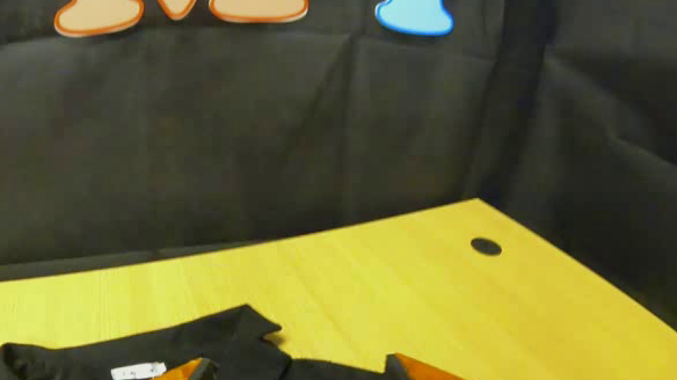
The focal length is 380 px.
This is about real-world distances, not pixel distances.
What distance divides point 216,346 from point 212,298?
98mm

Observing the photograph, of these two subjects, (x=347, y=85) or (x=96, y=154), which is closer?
(x=96, y=154)

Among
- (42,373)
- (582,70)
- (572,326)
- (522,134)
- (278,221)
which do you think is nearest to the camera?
(42,373)

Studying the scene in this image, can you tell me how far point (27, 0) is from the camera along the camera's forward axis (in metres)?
0.254

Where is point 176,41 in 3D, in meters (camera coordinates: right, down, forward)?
(-0.191, -0.210, 0.383)

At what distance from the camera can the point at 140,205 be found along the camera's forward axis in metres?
0.444

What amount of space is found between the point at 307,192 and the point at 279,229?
8.3cm

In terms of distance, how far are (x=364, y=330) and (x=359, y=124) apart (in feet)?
1.172

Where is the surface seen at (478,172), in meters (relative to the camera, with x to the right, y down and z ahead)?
(0.331, -0.050, 0.822)

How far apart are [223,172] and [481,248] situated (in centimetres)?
44.5

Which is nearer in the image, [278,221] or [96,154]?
[96,154]

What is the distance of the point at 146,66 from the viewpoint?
376mm

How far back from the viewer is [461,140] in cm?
74.3

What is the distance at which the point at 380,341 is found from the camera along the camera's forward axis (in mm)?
371

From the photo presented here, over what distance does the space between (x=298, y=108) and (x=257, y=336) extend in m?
0.348

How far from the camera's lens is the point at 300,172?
55.7 centimetres

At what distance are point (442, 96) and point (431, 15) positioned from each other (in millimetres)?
175

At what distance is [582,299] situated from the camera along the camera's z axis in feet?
1.528

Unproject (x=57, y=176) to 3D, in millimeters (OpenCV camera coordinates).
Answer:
(-352, -24, 365)

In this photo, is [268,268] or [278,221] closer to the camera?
[268,268]

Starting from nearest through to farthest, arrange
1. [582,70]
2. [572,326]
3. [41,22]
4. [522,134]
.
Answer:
[41,22] → [572,326] → [582,70] → [522,134]

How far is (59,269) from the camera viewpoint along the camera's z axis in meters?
0.394

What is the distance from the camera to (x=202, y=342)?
1.054ft
